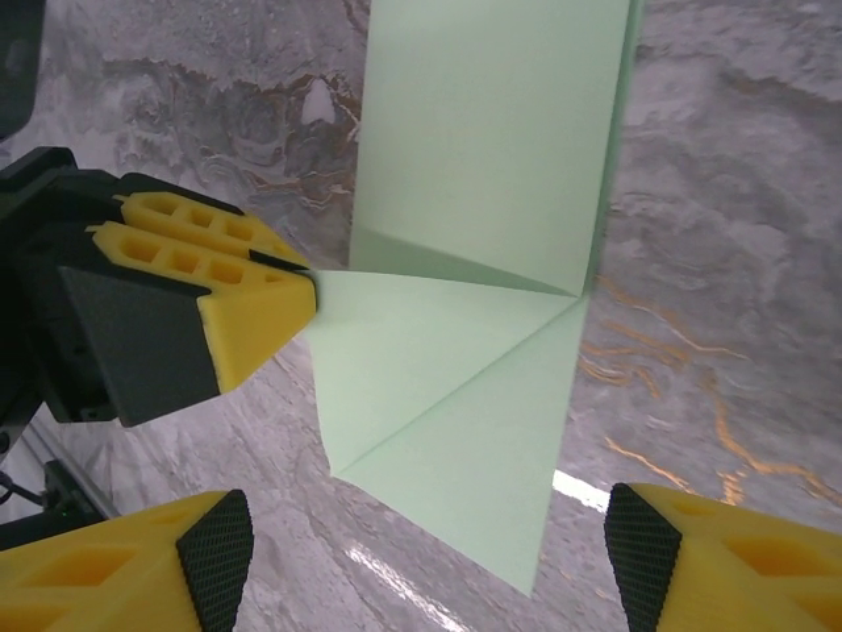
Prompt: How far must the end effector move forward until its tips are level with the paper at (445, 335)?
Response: Roughly 3.3 in.

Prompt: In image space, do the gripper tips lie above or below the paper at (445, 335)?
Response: Below.

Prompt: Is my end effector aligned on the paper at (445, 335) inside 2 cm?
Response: Yes.

